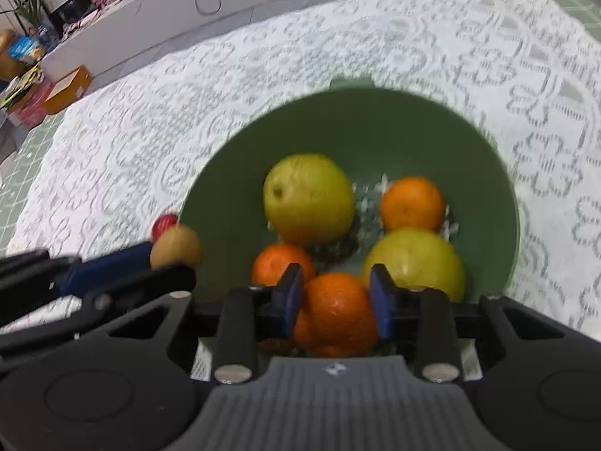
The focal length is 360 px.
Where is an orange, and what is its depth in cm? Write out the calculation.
Position in the image: (412, 203)
Edges: (380, 203), (445, 203)
Apparent size = 445 - 380 = 65 px
Real size: about 4.4 cm
Depth = focal length * real size / apparent size = 360 * 4.4 / 65 = 24.4 cm
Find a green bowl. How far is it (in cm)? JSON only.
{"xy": [372, 131], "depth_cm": 25.4}
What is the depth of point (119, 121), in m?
0.462
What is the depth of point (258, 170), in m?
0.252
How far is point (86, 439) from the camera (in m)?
0.031
